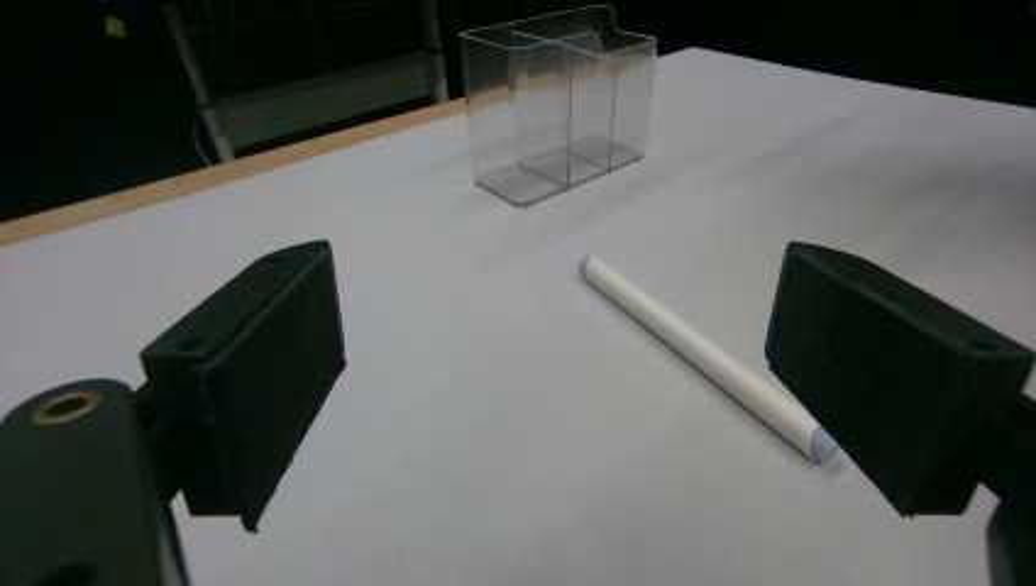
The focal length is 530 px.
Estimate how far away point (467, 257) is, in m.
0.317
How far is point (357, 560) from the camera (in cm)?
17.5
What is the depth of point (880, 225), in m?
0.321
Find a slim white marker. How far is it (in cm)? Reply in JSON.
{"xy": [770, 406], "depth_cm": 20.4}
